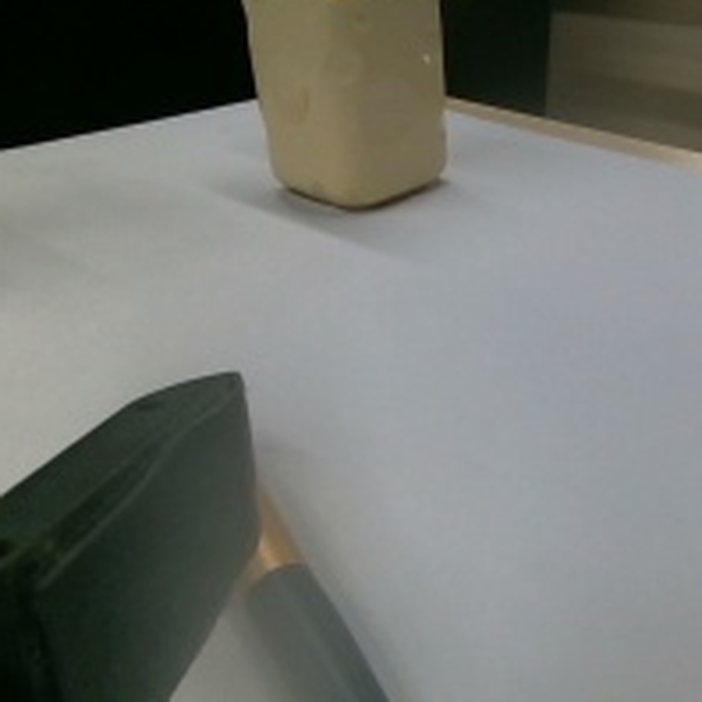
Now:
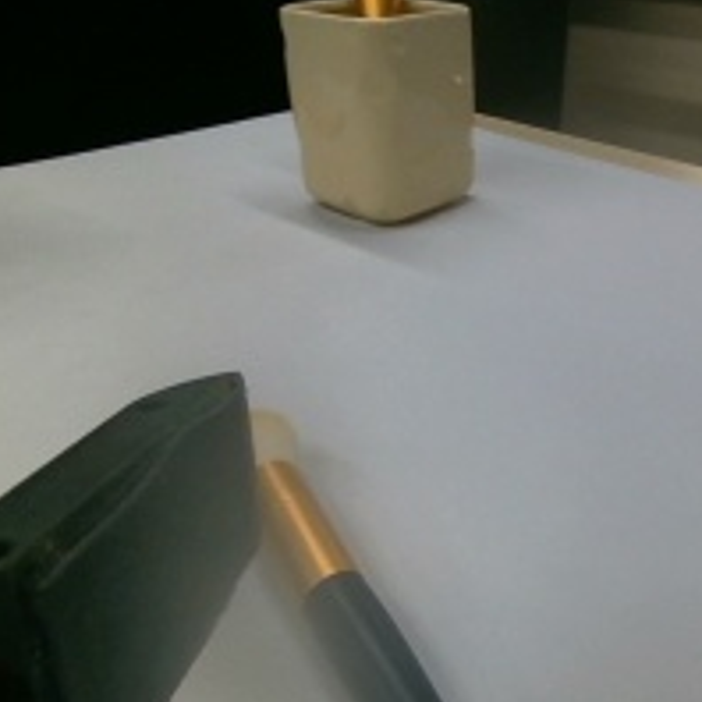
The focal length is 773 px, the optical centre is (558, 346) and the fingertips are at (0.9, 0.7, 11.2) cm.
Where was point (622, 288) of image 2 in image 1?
[598, 271]
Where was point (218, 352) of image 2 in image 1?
[184, 343]
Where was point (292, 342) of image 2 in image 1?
[256, 330]
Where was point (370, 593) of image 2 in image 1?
[317, 587]
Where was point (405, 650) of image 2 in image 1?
[352, 645]
